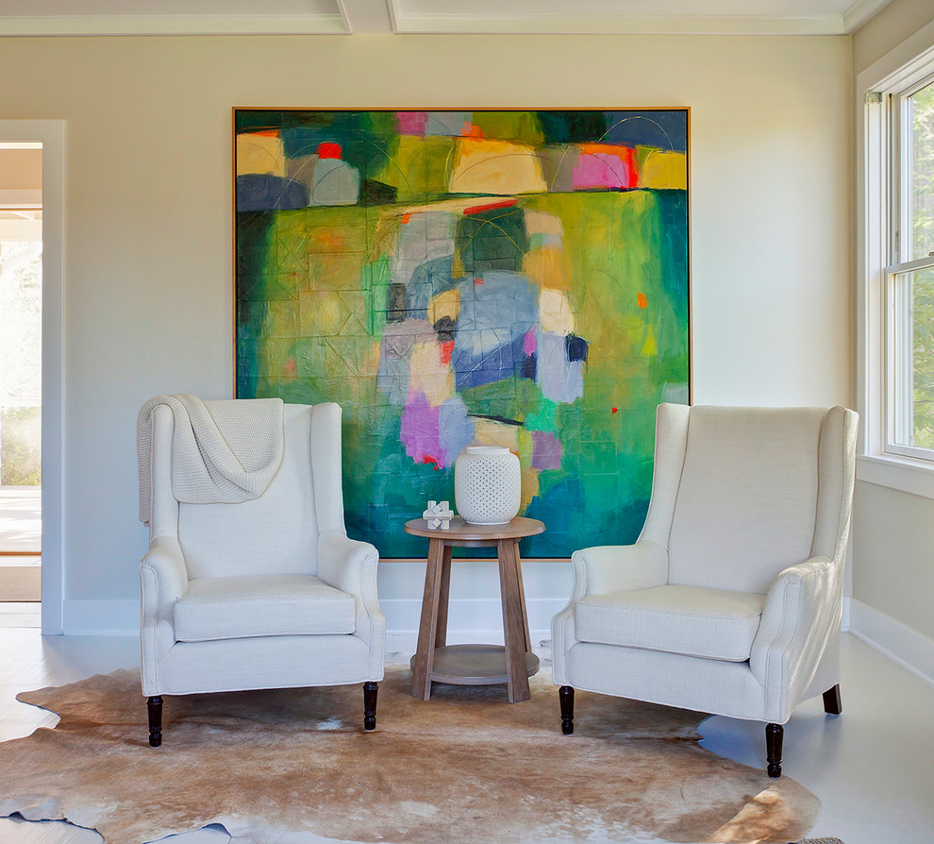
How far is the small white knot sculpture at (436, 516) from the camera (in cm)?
291.9
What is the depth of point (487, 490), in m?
2.898
